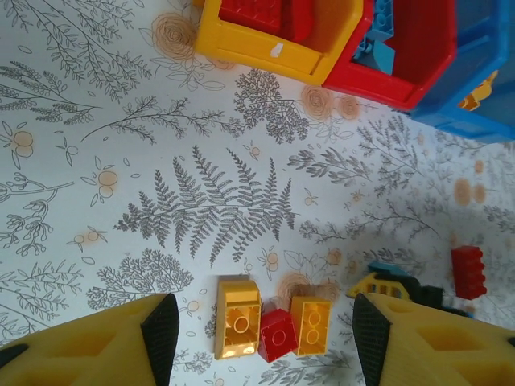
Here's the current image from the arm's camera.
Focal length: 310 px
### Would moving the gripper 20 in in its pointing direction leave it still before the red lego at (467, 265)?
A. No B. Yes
A.

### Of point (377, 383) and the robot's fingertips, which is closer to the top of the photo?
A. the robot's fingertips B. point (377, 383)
A.

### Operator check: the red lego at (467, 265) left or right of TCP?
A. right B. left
A.

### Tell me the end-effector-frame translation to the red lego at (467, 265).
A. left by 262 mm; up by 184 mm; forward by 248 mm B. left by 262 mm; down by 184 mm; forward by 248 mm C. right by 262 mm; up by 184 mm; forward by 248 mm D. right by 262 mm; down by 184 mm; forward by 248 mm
D.

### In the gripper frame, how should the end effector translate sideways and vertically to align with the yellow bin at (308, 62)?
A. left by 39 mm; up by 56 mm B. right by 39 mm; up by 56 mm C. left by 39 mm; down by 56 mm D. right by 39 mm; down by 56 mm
B.

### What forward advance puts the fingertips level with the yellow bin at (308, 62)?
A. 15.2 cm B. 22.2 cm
B.

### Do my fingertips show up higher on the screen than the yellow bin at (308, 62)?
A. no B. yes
A.

